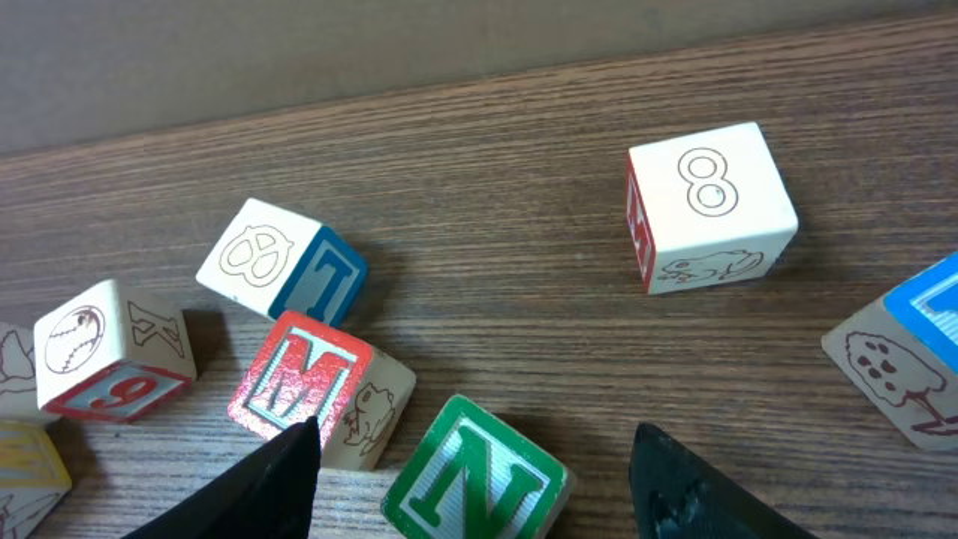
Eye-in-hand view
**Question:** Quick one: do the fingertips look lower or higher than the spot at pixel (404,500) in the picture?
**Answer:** Higher.

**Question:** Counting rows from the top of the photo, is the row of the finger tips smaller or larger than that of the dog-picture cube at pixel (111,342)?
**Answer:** Larger.

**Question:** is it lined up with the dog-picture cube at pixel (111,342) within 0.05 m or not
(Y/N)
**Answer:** N.

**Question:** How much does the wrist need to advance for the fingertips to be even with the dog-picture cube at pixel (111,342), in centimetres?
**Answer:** Approx. 4.3 cm.

